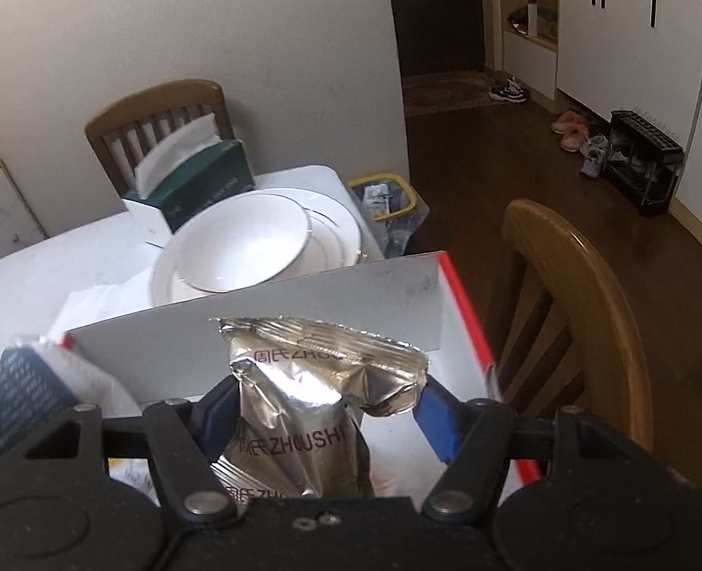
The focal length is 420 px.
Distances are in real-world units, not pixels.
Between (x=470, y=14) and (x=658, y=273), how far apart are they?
84.69 inches

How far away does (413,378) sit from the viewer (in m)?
0.131

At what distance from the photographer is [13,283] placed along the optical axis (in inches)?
19.54

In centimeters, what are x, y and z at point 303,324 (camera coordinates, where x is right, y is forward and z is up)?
(-1.7, 14.7, -1.4)

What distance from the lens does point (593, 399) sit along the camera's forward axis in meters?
0.305

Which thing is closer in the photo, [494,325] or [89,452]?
[89,452]

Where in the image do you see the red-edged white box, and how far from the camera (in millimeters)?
[463, 306], 229 millimeters

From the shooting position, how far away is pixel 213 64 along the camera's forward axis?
984mm

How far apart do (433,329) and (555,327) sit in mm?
209

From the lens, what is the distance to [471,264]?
1.429 m

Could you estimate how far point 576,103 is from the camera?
1.992 metres

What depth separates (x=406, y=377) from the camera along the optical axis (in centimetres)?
13.1

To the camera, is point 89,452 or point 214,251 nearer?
point 89,452

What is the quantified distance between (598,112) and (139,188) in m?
2.147

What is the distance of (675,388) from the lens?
96.0cm

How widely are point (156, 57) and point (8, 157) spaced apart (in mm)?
616

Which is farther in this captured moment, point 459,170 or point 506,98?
point 506,98

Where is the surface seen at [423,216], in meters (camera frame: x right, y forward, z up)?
(0.233, 1.313, 0.220)
